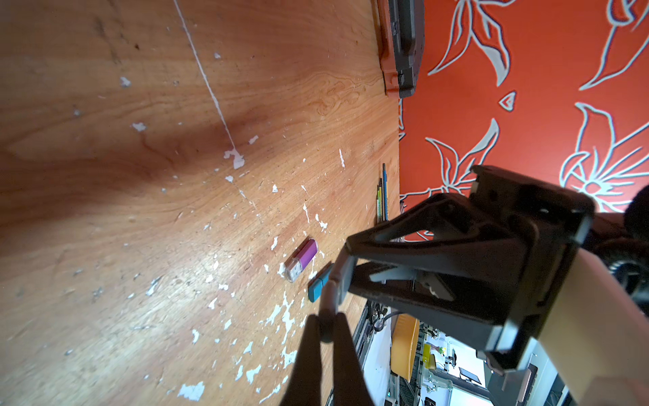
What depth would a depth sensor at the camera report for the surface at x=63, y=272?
87mm

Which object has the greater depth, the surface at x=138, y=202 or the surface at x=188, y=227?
the surface at x=188, y=227

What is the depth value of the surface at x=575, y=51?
470mm

